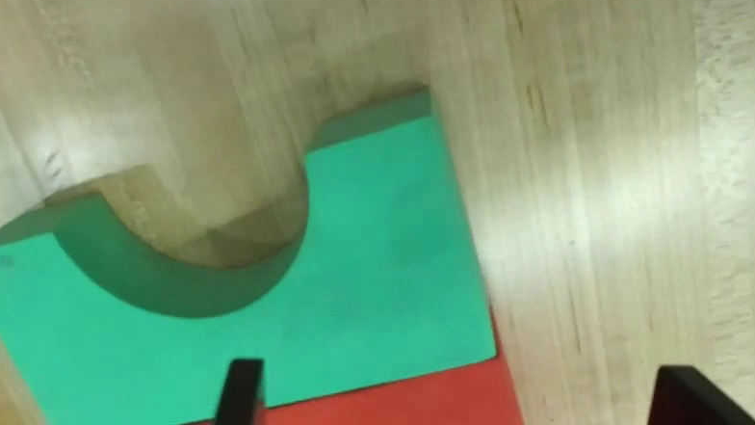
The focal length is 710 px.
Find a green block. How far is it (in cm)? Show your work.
Location: (357, 310)
Edge pixels: (13, 359), (466, 222)
Apparent size = sqrt((466 - 13)^2 + (359 - 222)^2) = 473 px
True size: about 15.1 cm
Depth = focal length * true size / apparent size = 710 * 15.1 / 473 = 22.7 cm
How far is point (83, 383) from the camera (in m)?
0.233
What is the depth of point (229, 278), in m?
0.240
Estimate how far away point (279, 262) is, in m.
0.228
